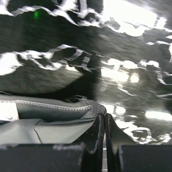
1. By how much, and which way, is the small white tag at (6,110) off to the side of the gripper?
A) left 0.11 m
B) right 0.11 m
A
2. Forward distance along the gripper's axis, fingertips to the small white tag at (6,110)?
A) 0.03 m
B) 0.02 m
B
